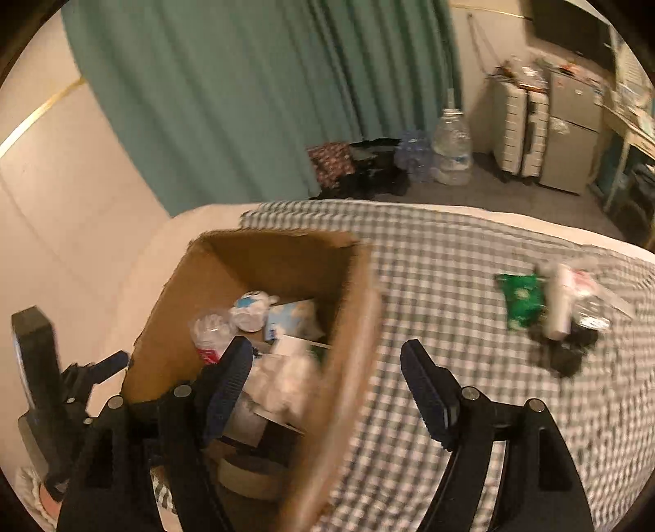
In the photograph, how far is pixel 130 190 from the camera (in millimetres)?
493

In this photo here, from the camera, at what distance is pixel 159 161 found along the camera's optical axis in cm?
60.0

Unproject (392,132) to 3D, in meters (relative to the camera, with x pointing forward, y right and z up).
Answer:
(1.678, 0.502, 1.083)

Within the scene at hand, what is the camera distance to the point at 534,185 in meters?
1.110

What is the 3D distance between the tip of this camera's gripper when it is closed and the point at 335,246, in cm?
10.1

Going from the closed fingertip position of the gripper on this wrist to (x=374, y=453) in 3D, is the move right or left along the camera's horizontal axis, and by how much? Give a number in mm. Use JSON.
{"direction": "right", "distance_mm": 49}

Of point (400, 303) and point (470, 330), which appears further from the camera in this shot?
point (400, 303)

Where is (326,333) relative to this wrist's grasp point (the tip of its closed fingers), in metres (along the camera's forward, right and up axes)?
(0.175, -0.002, -0.036)

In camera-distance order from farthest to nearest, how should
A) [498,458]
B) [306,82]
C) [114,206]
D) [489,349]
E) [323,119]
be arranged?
1. [323,119]
2. [306,82]
3. [114,206]
4. [489,349]
5. [498,458]

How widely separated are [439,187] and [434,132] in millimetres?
321

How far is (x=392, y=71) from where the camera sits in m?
1.262

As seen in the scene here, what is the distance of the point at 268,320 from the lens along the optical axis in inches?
12.51

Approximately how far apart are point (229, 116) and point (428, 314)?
3.025 ft

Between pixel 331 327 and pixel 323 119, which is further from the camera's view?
pixel 323 119

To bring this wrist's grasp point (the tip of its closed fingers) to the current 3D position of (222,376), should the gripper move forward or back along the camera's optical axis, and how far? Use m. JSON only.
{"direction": "back", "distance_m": 0.042}

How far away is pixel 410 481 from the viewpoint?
0.185 m

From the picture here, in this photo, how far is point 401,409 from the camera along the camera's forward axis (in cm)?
23.8

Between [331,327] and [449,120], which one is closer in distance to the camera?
[331,327]

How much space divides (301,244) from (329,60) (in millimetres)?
1784

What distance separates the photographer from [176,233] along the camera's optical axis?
581mm

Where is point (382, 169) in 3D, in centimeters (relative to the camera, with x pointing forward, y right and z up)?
(142.8, 33.7, 63.9)

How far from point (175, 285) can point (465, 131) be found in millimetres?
1417

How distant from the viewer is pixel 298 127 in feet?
3.813

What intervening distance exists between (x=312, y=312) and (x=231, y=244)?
12.9cm

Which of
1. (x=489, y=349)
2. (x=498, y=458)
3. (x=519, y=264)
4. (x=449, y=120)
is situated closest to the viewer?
(x=498, y=458)

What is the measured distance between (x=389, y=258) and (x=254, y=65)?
3.468ft

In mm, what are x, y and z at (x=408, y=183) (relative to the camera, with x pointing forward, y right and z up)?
(1359, 476, 532)
